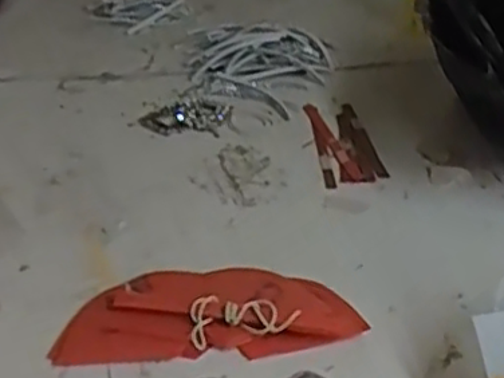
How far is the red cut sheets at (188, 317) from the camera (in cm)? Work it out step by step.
Edges: (54, 342), (369, 329)
True span ≈ 21.6 cm
Span in the image = √((369 − 54)² + (342 − 329)²) = 315 px
Focal length ≈ 820 px
Depth = focal length × true span / span in the image = 820 × 21.6 / 315 = 56.2 cm
